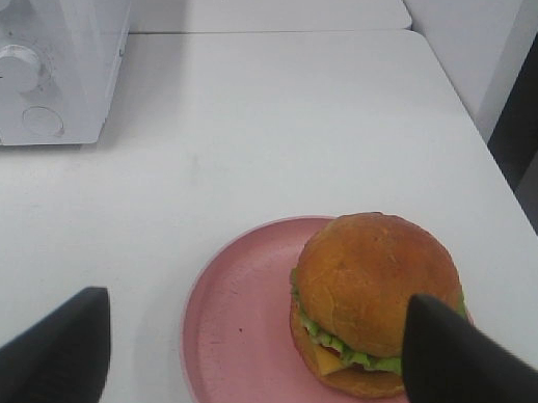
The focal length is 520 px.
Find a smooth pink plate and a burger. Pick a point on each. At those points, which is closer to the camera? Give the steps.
Smooth pink plate: pixel (243, 378), depth ~ 35.8 cm
Burger: pixel (376, 298), depth ~ 30.0 cm
Compare the depths: 30.0 < 35.8
Answer: burger
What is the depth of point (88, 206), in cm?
47.7
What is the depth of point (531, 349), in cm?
38.6
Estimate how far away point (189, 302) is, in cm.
38.0
